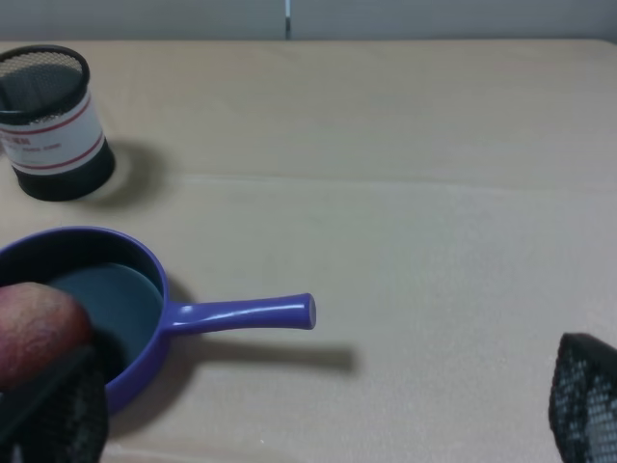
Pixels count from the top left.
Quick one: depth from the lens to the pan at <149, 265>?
424 mm
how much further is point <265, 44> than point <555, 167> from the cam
113 mm
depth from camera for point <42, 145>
451 mm
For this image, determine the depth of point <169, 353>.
412 mm
